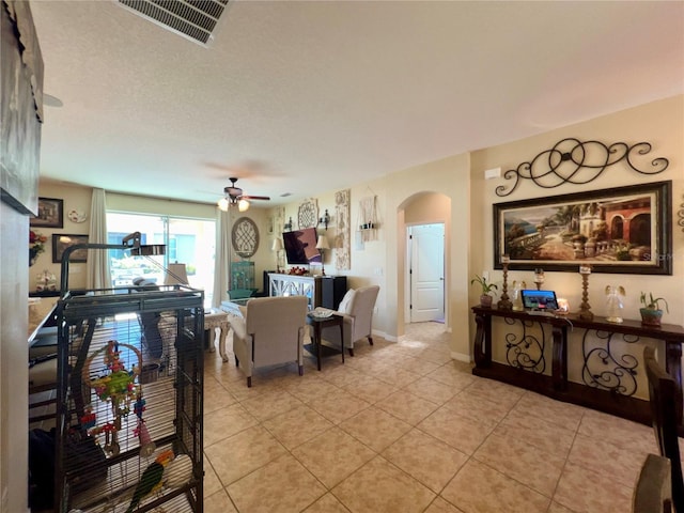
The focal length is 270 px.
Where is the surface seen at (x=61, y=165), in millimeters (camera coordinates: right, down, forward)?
(-4072, -1326, 3969)

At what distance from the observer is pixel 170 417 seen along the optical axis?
155cm

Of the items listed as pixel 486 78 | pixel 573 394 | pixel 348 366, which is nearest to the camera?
pixel 486 78

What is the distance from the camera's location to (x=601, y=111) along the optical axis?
102 inches

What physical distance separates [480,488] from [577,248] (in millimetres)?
2499

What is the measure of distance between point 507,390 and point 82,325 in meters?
3.44

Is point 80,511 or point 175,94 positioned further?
point 175,94

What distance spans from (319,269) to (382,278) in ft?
5.93

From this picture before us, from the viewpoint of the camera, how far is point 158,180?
4770 millimetres

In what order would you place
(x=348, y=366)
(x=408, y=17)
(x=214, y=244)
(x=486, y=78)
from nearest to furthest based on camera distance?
1. (x=408, y=17)
2. (x=486, y=78)
3. (x=348, y=366)
4. (x=214, y=244)

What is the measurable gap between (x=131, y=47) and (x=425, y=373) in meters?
3.91

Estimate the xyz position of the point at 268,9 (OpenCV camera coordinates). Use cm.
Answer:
(-40, -134, 148)

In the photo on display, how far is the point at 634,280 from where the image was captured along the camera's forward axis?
2.56m

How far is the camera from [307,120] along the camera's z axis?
8.80 ft

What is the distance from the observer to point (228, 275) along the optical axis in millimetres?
6914

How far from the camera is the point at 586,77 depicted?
208cm

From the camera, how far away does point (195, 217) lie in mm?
6605

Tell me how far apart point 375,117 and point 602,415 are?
3.37 meters

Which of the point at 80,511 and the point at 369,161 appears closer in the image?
the point at 80,511

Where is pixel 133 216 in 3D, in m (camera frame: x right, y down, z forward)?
(-4.58, -0.88, 6.00)

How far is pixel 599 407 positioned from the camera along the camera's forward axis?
244 cm

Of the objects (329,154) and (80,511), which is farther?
(329,154)

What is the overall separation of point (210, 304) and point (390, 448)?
5920 mm
